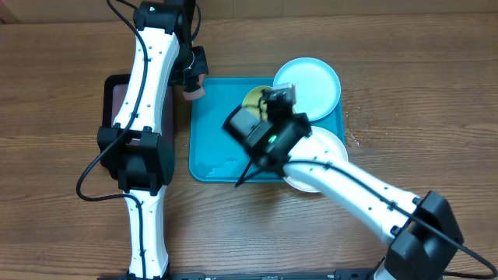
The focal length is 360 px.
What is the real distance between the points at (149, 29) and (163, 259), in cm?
42.5
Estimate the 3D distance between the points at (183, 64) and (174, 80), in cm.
5.8
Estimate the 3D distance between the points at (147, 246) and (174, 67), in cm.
35.1
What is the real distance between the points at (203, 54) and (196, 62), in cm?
2.5
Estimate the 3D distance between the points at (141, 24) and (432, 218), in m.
0.524
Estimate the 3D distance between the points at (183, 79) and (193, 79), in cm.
2.4
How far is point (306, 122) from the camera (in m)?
0.669
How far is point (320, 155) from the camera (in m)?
0.501
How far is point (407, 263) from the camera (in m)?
0.410
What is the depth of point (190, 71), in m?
0.756
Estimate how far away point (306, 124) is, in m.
0.671
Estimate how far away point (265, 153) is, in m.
0.528
